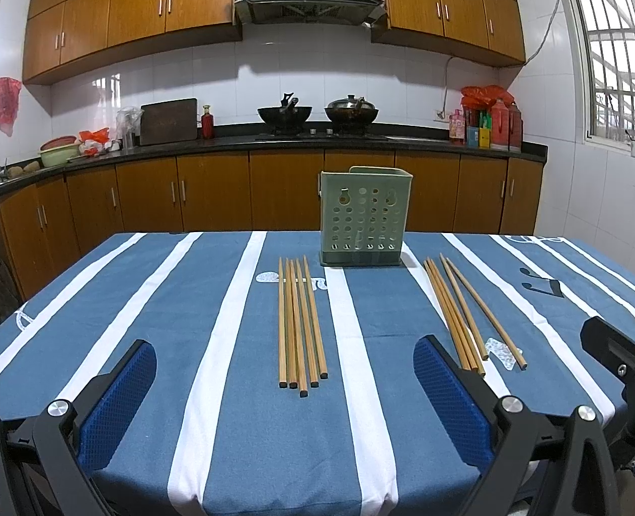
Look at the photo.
Point (163, 321) has a depth from the camera of 32 cm.
Of the pair point (175, 160) and point (72, 362), the one farther out is point (175, 160).
As the crow flies, point (213, 251) to point (163, 321) is 21 cm.
